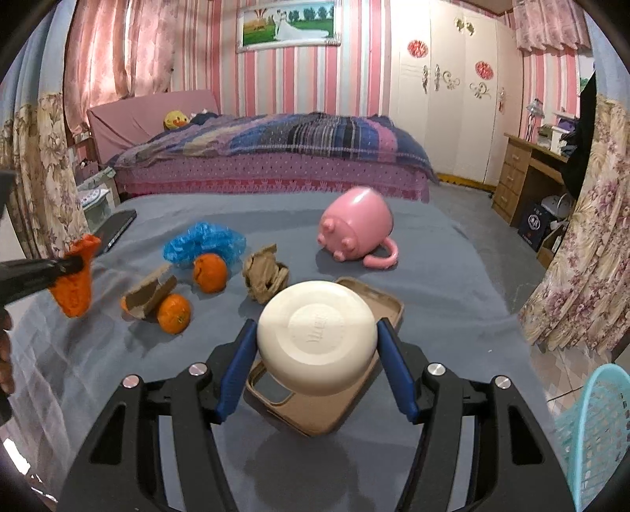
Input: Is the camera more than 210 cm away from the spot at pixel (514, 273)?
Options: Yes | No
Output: No
